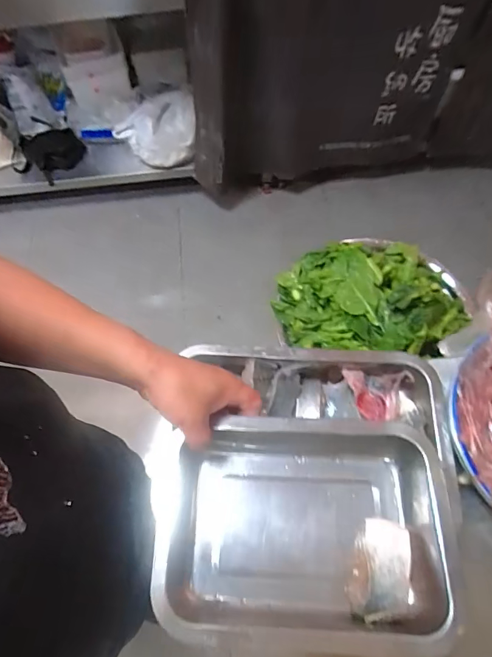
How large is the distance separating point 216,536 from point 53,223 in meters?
1.491

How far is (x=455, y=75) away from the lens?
124.9 cm

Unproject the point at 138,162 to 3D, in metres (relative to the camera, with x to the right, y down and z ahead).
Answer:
(-0.406, -0.620, 1.589)

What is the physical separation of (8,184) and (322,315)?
4.361ft

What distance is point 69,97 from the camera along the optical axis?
57.77 inches

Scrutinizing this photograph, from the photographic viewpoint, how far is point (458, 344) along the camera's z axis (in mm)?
545

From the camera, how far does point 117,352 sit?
371mm

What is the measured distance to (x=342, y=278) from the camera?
2.484 feet

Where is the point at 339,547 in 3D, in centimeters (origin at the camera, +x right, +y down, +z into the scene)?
(9.1, 21.4, 39.3)

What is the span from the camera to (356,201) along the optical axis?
5.873ft

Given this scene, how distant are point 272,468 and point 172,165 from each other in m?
1.391

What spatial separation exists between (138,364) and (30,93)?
1418 mm

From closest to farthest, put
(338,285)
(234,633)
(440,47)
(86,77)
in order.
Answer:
(234,633), (338,285), (440,47), (86,77)

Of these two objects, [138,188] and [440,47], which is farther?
[138,188]

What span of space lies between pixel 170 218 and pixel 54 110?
527 mm

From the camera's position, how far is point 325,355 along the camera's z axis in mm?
492

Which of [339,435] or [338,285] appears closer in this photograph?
[339,435]

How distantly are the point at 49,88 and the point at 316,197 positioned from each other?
1.026 meters

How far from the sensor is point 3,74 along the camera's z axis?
1341 millimetres

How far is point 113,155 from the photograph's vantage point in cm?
158.0

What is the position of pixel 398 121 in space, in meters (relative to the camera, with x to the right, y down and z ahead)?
(0.493, -0.667, 1.419)

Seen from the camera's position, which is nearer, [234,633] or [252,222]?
[234,633]

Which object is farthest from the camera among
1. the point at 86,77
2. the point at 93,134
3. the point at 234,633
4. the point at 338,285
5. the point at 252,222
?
the point at 252,222
